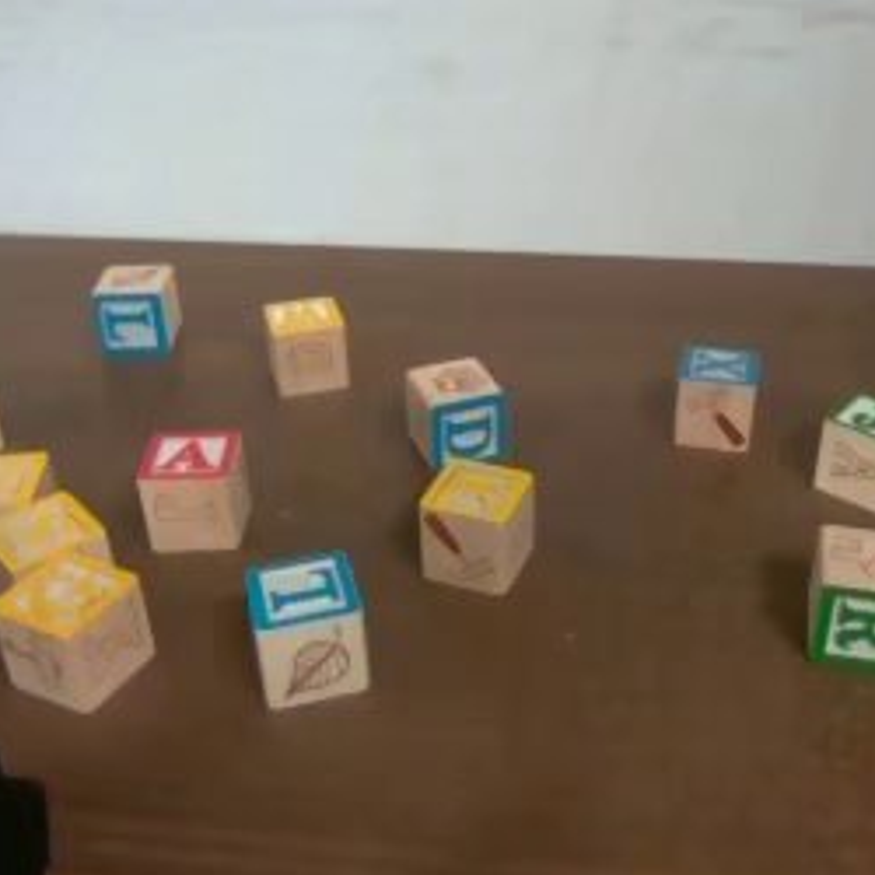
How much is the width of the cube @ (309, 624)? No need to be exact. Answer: 3 cm
